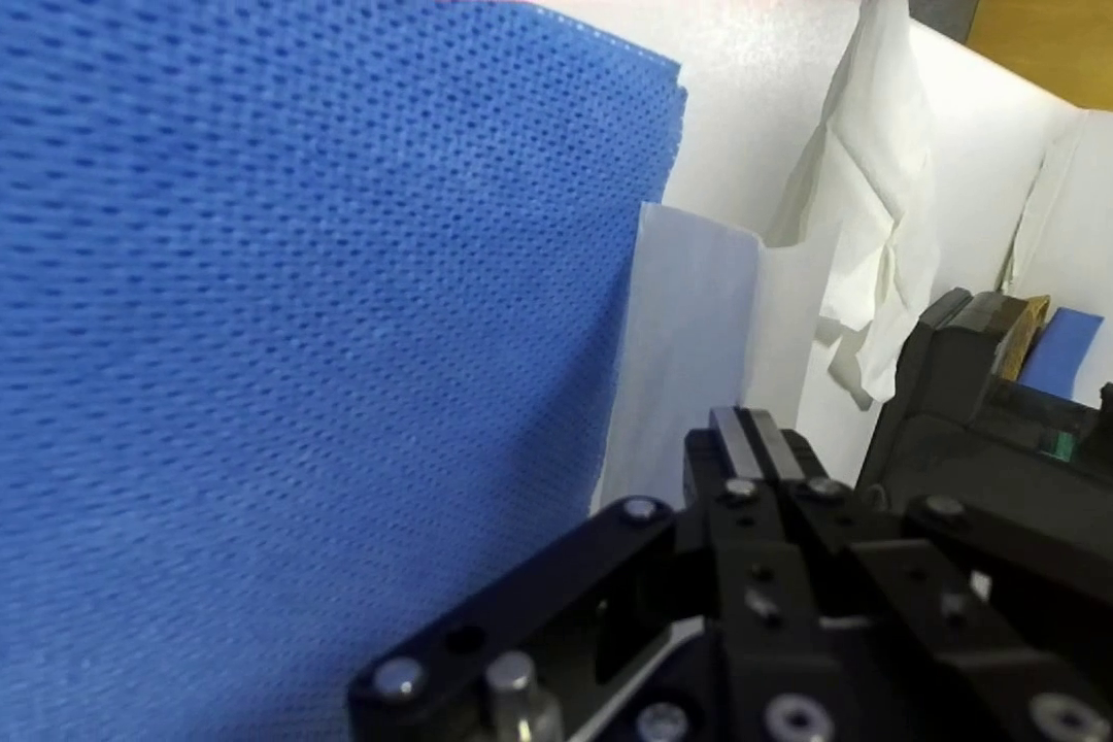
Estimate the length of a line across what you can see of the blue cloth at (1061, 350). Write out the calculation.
True size ≈ 9.7 cm
Endpoints: (1037, 341), (1083, 359)
Size in the image = sqrt((1083 - 1037)^2 + (359 - 341)^2) = 49 px
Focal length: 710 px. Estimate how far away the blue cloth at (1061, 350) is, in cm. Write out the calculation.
Distance = focal length * true size / size in the image = 710 * 9.7 / 49 = 140.6 cm
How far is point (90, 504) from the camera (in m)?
0.118
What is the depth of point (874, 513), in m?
0.123
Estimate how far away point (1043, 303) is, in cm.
133.3
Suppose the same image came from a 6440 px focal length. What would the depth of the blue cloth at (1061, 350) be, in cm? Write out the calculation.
Distance = focal length * true size / size in the image = 6440 * 9.7 / 49 = 1274.9 cm
